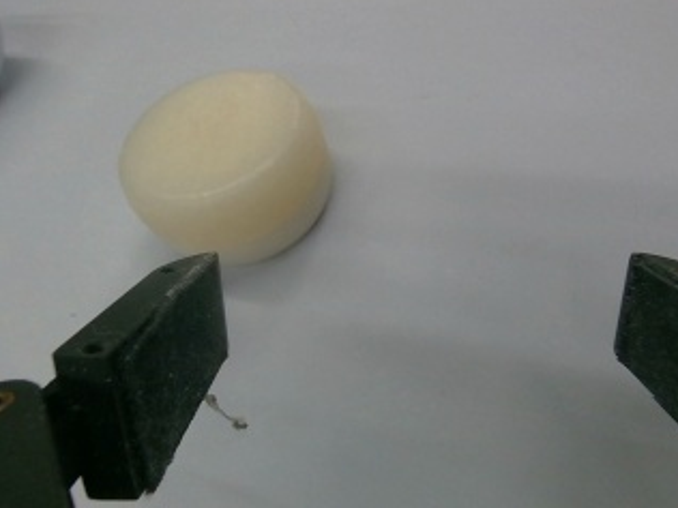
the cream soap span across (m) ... 0.061
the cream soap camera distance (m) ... 0.135
